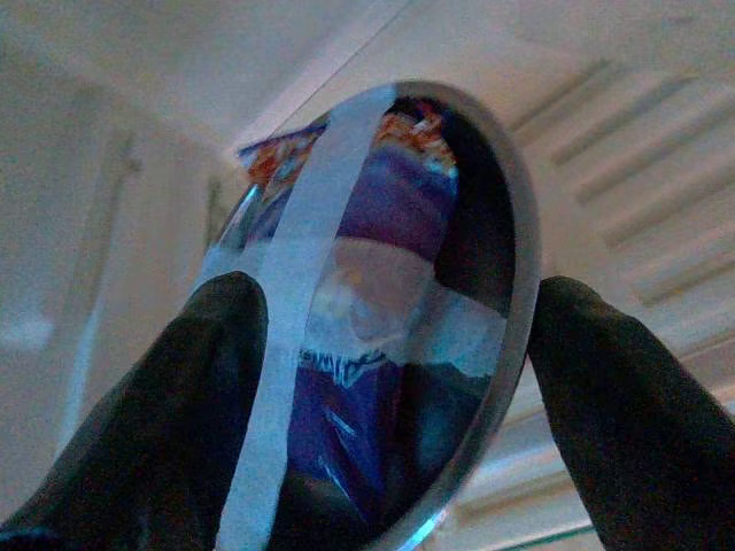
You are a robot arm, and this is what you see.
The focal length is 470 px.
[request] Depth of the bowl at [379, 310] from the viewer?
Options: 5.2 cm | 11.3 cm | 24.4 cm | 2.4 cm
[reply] 11.3 cm
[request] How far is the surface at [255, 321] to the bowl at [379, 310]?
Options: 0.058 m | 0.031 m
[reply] 0.031 m
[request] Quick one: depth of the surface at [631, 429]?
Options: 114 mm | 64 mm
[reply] 64 mm
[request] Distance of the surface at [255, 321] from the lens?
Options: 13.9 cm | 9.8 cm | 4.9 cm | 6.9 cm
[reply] 9.8 cm
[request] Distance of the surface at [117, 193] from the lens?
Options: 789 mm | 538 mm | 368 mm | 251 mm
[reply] 251 mm
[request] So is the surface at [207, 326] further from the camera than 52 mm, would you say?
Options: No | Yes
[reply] Yes
